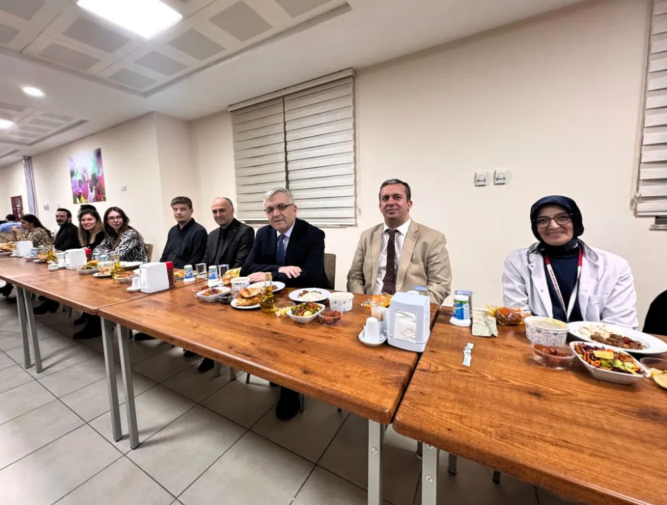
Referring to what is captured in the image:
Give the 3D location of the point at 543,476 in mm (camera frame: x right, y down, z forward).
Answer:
(364, 387, 462)

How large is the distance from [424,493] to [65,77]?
450cm

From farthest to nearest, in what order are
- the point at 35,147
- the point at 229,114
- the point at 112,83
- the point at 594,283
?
the point at 35,147 → the point at 229,114 → the point at 112,83 → the point at 594,283

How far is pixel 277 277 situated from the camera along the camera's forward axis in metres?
1.68

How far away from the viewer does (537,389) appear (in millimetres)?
671

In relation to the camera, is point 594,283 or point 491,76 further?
point 491,76

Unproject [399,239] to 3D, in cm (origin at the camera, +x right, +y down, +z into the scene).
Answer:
(46, -9, 187)

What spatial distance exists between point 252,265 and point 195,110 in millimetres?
3149

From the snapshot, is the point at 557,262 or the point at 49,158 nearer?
the point at 557,262

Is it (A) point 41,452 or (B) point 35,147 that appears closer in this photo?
(A) point 41,452

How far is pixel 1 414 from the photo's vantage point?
164 centimetres

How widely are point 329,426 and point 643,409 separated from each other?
135 centimetres

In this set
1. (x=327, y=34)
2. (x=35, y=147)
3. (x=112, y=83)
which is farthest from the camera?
(x=35, y=147)

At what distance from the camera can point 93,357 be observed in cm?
229

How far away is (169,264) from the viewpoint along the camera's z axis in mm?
1692

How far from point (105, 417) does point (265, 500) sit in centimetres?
118

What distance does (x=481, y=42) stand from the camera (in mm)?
2258

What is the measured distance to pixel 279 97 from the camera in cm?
328

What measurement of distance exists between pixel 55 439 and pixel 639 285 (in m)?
3.90

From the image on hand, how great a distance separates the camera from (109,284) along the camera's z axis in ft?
6.02

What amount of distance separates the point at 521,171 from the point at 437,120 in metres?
0.86

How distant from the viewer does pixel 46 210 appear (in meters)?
6.08

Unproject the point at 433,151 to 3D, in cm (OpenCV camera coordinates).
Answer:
(96, -97, 254)
